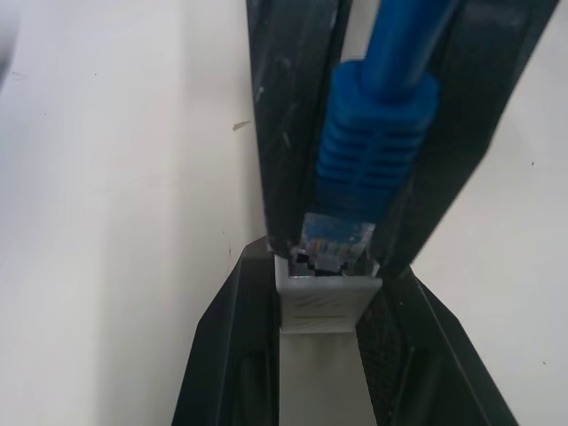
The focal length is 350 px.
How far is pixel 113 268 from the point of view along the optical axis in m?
0.11

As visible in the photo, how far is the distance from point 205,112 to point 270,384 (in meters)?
0.10

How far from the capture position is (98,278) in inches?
4.17

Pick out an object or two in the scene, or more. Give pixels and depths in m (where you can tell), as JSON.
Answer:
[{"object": "blue cable", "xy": [378, 115]}, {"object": "white coupler", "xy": [323, 302], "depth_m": 0.071}]

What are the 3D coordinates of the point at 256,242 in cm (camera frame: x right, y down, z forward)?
(-0.7, 0.7, 8.5)

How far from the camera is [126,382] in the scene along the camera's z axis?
0.09 metres

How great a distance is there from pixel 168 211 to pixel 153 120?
38 millimetres

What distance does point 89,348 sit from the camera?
98 millimetres

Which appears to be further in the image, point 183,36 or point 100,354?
point 183,36

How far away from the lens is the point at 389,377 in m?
0.06

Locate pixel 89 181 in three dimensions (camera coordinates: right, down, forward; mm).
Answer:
(-67, -11, 120)

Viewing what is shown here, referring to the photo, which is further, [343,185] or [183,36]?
[183,36]

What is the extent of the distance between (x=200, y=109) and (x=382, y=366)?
104 millimetres

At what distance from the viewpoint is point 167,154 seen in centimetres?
12.2

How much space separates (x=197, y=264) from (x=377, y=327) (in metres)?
0.06

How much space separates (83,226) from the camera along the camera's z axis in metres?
0.11

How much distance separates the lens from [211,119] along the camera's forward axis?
0.13 metres
